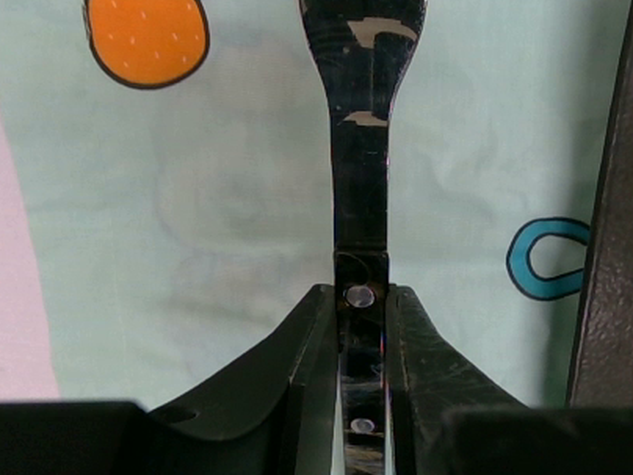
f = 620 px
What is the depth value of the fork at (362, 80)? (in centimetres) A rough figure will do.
Somewhere near 11 cm.
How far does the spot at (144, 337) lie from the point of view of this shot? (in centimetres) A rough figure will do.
Estimated at 20 cm.
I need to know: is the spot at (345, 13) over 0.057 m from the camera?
yes
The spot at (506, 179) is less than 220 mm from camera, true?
yes
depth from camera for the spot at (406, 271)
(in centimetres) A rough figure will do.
The depth is 17 cm.
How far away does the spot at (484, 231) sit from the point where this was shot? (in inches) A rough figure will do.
6 in or so.
